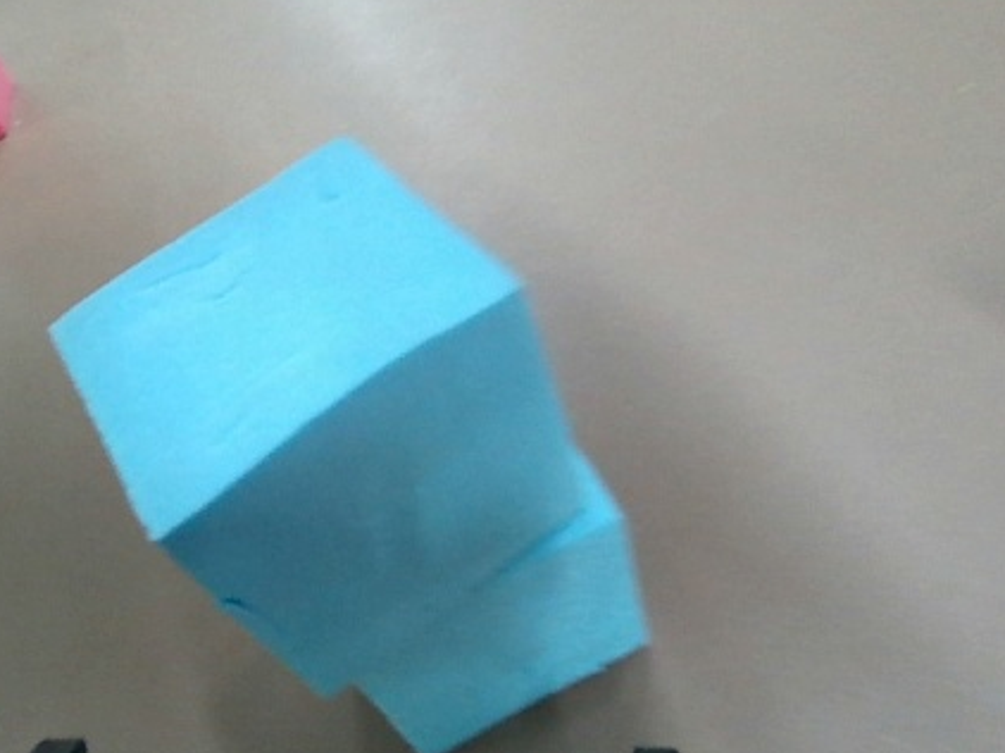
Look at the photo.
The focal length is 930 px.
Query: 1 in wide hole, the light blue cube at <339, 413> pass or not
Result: no
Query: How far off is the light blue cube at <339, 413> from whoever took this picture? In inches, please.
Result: 5.1
